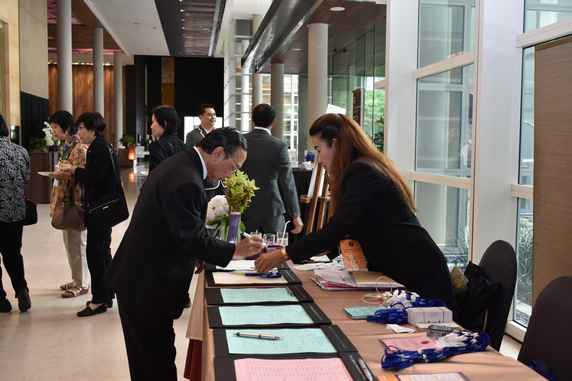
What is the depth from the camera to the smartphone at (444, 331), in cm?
183.9
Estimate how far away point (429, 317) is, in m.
1.911
